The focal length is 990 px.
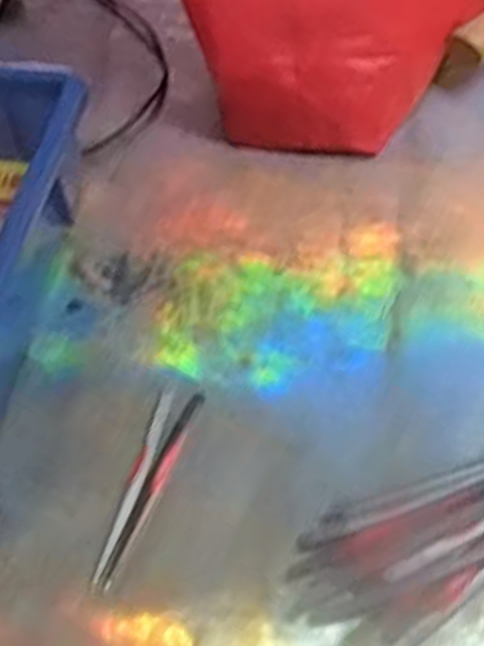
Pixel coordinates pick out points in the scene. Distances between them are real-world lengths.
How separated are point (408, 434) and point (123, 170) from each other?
26.0 centimetres

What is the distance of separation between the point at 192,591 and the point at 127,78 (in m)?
0.361

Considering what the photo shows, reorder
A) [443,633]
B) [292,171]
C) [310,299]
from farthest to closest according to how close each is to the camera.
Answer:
[292,171] > [310,299] > [443,633]

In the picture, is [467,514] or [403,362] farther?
[403,362]

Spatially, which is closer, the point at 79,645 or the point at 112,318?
the point at 79,645

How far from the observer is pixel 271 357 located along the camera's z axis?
547 millimetres

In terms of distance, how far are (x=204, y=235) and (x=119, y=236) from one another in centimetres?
5.1

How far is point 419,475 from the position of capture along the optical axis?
0.491 meters

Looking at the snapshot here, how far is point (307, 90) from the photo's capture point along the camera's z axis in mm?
590

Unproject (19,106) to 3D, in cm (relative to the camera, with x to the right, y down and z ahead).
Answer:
(-13.3, -13.2, 61.0)

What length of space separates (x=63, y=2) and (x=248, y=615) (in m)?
0.481

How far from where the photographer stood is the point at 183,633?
0.474 metres

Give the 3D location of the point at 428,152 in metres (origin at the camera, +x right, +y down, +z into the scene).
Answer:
(0.119, -0.109, 0.618)

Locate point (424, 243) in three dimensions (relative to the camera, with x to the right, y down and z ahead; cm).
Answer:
(10.9, -4.7, 58.0)

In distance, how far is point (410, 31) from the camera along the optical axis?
1.956 feet

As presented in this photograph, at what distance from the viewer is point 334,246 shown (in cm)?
58.2

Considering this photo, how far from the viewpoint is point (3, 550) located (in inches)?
19.76

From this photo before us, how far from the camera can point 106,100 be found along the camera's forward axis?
0.675 m

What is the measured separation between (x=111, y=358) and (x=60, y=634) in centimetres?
14.8

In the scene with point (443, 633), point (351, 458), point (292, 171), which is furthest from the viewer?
point (292, 171)

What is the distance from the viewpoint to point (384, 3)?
58.0 cm

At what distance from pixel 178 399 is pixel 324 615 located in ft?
0.449

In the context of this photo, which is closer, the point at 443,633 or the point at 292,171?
the point at 443,633
